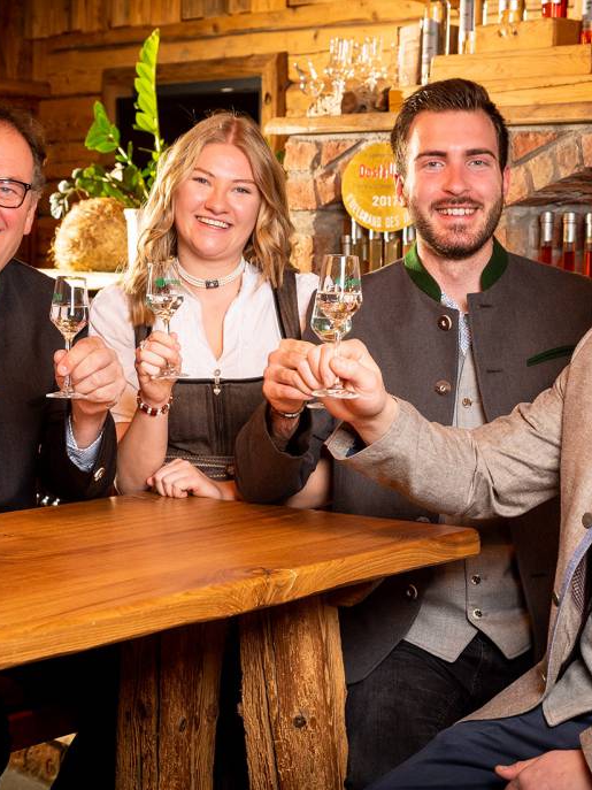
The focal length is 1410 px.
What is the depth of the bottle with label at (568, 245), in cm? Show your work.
Endpoints: (571, 211), (569, 271)
Actual size ≈ 16.3 cm
Size in pixels = √((571 - 569)² + (271 - 211)²) = 60 px
Depth = focal length × actual size / size in pixels = 1410 × 16.3 / 60 = 383.1 cm
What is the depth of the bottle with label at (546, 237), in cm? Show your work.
Endpoints: (548, 211), (545, 264)
Actual size ≈ 14.7 cm
Size in pixels = √((548 - 545)² + (264 - 211)²) = 53 px
Depth = focal length × actual size / size in pixels = 1410 × 14.7 / 53 = 391.1 cm
